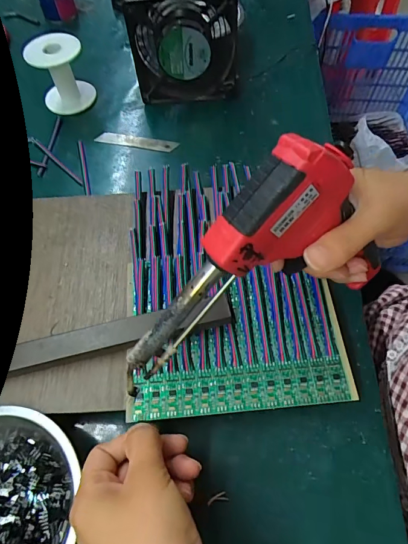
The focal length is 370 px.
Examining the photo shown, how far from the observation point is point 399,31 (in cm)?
109.4

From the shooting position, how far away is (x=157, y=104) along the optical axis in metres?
0.477

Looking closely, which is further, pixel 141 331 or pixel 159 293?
pixel 159 293

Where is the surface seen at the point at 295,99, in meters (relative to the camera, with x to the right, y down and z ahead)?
(0.114, -0.215, 0.460)

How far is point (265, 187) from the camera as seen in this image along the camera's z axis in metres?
0.196

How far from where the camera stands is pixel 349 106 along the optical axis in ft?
4.428

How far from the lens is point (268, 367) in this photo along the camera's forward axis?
27.6 cm

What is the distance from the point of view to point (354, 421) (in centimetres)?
28.4

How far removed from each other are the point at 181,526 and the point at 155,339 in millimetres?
99

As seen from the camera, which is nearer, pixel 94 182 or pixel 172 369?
pixel 172 369

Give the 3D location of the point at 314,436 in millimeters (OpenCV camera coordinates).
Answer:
(84, 125, 281)

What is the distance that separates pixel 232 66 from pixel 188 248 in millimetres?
272

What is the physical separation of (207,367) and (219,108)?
33.9 centimetres

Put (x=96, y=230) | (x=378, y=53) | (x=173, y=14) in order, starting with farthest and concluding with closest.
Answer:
(x=378, y=53)
(x=173, y=14)
(x=96, y=230)

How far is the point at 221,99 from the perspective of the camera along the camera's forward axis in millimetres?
473

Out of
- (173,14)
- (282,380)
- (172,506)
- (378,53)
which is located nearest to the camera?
(172,506)

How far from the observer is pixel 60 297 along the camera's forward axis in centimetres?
31.2

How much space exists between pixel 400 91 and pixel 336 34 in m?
0.323

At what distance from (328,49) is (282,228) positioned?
1.239 metres

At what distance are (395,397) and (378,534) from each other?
129 millimetres

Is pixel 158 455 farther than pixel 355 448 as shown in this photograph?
No

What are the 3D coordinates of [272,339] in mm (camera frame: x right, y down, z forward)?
(53, 53, 287)

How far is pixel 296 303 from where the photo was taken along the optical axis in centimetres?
29.9
